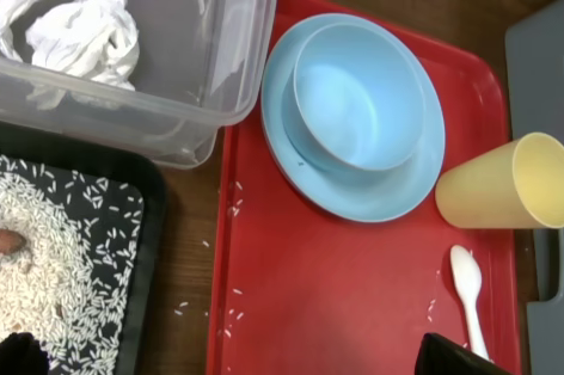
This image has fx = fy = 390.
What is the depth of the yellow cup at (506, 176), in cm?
31.6
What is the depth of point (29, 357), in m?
0.089
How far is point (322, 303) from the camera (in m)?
0.311
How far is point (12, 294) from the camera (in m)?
0.240
